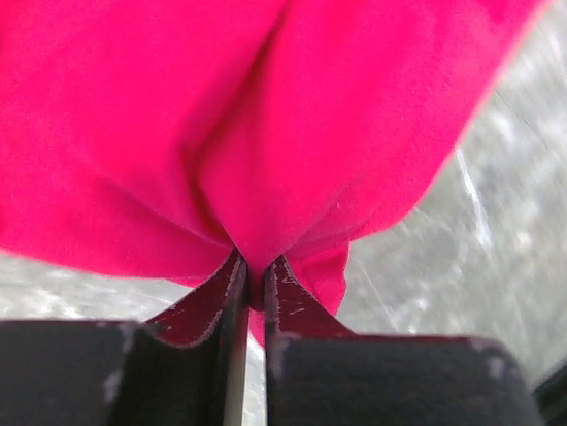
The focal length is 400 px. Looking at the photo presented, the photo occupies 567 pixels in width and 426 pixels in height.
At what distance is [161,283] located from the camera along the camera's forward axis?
0.19 metres

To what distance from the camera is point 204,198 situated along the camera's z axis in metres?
0.17

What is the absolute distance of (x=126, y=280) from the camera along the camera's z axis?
0.622 feet

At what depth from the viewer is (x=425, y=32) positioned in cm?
15.8

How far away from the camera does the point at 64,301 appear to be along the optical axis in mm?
188

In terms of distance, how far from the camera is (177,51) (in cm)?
15.2

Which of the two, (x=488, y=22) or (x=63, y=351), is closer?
(x=63, y=351)

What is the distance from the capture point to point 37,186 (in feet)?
0.53

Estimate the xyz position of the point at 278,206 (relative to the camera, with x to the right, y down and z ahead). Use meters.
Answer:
(-0.002, -0.002, 0.158)

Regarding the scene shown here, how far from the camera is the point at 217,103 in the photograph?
0.16m

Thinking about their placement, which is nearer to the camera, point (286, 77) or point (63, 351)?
point (63, 351)

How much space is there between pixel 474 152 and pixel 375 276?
78 millimetres

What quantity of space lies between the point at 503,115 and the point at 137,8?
164mm

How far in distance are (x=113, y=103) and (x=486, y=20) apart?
0.501 ft

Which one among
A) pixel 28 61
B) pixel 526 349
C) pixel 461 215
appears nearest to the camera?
pixel 28 61

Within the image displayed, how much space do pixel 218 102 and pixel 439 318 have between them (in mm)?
170

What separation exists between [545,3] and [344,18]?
91 millimetres

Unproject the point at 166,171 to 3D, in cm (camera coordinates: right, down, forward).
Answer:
(-4.7, -1.7, 16.0)

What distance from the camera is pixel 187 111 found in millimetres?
158

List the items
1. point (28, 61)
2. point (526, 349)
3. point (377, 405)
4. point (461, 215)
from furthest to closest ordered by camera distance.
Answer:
point (526, 349) → point (461, 215) → point (28, 61) → point (377, 405)

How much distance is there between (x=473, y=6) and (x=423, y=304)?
0.15m

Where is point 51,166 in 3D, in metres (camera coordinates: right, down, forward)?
(-0.094, -0.019, 0.160)
